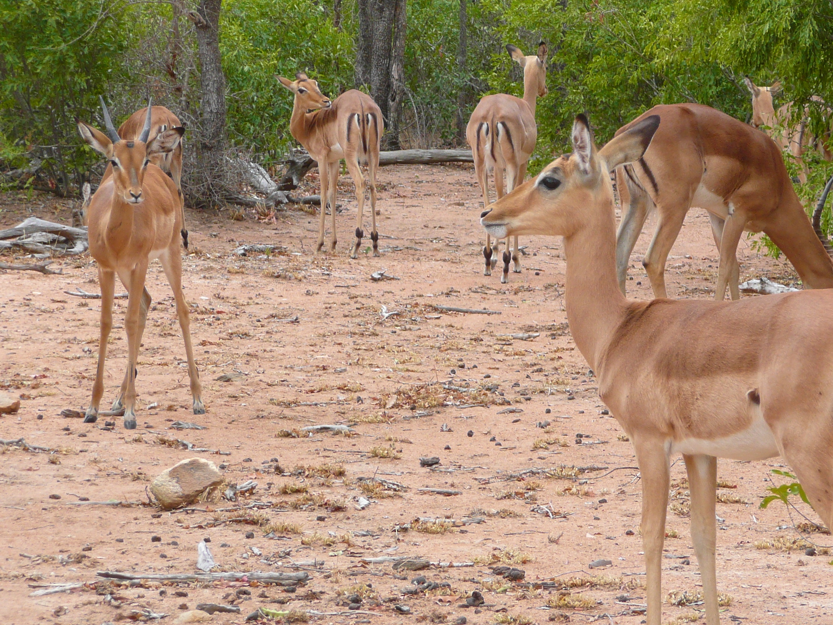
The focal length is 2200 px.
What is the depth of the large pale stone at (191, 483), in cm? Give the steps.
Opposite edges: (158, 501), (213, 463)
True size ≈ 33.5 cm
Apparent size = sqrt((213 - 158)^2 + (501 - 463)^2) = 67 px
Distance = focal length * true size / apparent size = 2200 * 33.5 / 67 = 1100.0 cm
